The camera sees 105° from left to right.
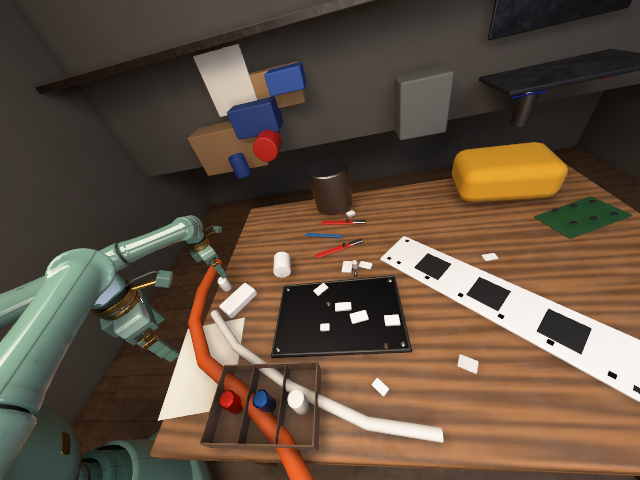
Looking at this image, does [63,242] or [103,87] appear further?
[103,87]

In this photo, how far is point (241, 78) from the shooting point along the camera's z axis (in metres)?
1.550

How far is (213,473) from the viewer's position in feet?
3.801

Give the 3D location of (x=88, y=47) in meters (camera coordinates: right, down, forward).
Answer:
(-1.475, -1.227, 1.566)

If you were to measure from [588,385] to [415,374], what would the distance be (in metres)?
0.374

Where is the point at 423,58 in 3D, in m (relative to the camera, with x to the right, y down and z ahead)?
(0.645, -1.132, 1.532)

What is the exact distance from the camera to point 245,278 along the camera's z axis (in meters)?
1.034

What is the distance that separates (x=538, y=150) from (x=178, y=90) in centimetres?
211.4

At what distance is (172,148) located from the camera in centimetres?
200.1

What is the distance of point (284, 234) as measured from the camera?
3.924 ft

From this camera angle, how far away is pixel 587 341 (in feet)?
2.017

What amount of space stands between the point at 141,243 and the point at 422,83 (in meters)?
1.629

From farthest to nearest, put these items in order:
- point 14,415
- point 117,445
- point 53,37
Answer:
point 53,37
point 117,445
point 14,415

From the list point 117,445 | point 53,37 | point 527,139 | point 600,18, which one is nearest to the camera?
point 117,445

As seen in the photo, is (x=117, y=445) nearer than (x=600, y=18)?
Yes

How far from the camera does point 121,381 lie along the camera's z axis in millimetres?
1597

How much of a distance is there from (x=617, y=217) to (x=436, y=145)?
184.3 cm

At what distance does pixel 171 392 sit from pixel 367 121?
6.148ft

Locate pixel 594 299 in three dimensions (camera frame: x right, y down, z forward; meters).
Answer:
(0.775, 0.168, 0.694)

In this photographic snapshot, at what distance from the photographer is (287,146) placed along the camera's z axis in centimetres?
195.0

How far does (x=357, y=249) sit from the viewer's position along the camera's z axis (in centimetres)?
102.3

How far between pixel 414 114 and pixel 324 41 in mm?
708

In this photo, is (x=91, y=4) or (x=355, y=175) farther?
(x=355, y=175)
